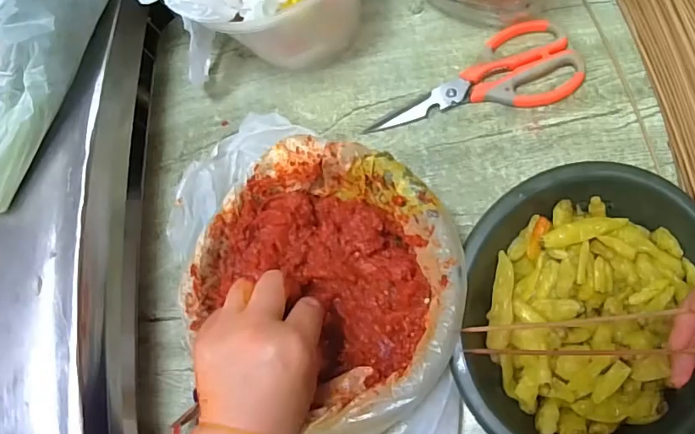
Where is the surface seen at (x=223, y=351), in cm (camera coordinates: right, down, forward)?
(-7.8, 8.4, 31.3)

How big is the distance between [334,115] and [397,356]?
0.779ft

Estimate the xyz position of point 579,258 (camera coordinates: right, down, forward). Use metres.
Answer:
(0.167, 0.029, 0.349)

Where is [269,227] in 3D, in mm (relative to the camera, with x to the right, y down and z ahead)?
(-61, 8, 406)

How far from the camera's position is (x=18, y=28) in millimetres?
372

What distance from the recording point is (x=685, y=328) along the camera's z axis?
24.0cm

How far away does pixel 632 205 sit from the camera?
34.8cm

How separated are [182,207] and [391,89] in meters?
0.220

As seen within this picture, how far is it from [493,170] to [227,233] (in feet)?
0.737

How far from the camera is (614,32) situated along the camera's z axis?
42.9 centimetres

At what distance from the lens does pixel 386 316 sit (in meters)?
0.368

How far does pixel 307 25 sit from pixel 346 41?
78 millimetres

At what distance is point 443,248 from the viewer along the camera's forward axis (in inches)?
13.58

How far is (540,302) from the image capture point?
354mm

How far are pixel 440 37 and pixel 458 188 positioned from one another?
0.515 ft

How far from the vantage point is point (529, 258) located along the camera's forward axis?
0.362 meters

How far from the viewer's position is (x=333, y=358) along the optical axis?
382mm

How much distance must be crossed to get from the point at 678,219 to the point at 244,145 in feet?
1.193
